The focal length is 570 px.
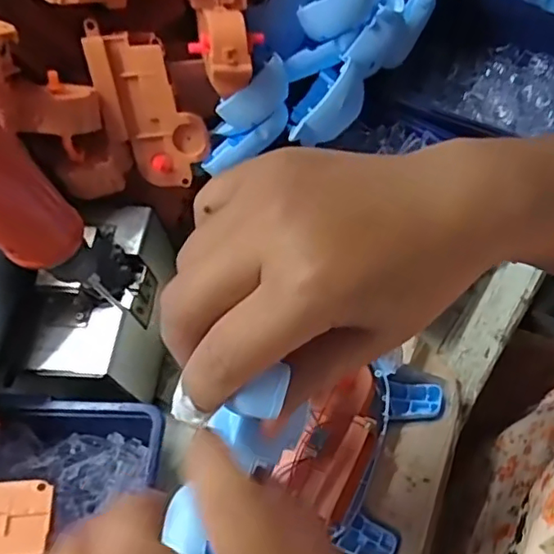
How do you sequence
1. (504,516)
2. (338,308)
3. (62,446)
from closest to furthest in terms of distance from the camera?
(338,308), (504,516), (62,446)

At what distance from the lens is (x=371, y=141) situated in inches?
17.62

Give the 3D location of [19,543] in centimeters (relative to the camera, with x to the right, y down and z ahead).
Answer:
(-13.4, 14.5, 32.6)

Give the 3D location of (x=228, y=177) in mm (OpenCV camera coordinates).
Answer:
(-16, -36, 227)

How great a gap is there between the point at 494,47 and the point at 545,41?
0.043 metres

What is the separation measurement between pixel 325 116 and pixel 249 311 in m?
0.233

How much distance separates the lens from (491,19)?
47.7cm

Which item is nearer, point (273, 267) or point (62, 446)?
point (273, 267)

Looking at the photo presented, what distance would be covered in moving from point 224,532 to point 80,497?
0.226 m

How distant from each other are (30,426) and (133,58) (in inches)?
9.18

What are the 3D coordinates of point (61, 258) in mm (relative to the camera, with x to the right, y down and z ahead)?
(-93, -7, 282)

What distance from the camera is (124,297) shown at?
1.280 feet

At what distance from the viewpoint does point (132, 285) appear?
1.300ft

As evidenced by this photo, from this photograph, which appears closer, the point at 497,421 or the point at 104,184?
the point at 104,184

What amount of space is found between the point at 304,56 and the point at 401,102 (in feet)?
0.252

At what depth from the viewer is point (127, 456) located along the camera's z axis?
1.250 ft

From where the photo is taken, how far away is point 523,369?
0.488m

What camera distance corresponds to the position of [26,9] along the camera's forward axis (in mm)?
398

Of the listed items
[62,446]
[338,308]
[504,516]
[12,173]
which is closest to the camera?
[338,308]

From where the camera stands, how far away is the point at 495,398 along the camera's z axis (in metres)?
0.489

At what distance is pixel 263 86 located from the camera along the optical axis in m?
0.379

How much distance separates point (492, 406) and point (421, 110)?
0.267 meters
